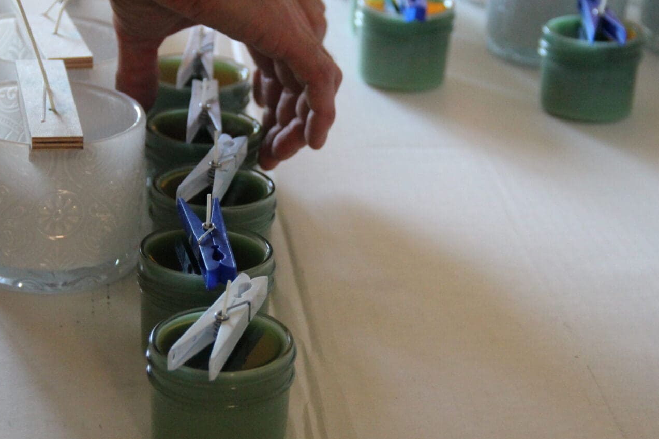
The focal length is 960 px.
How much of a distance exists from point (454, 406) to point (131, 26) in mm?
379

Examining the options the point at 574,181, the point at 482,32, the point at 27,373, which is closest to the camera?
the point at 27,373

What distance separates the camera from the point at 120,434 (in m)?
0.54

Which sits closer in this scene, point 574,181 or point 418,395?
point 418,395

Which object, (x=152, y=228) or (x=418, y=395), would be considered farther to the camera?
(x=152, y=228)

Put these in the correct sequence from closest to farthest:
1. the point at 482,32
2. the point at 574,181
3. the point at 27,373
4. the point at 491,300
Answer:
the point at 27,373
the point at 491,300
the point at 574,181
the point at 482,32

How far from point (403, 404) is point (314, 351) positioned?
0.25 ft

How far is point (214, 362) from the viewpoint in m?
0.48

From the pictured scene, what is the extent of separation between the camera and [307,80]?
0.74 metres

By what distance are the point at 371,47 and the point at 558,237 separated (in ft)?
1.09

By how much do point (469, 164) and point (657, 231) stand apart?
18 centimetres

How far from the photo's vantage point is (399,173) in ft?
2.86

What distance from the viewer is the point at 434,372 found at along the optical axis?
614mm

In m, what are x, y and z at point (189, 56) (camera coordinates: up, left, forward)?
(0.14, 0.12, 0.80)

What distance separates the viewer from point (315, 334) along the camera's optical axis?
65cm

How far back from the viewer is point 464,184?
0.86 m

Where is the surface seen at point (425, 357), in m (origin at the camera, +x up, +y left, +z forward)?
(-0.09, -0.06, 0.63)

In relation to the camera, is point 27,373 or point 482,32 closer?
point 27,373

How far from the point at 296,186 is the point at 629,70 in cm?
36

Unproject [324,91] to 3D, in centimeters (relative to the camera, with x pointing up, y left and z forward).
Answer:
(10, 0, 74)

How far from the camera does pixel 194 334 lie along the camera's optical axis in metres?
0.49

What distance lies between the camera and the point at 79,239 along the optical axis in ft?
2.05

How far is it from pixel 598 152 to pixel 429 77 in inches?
7.9
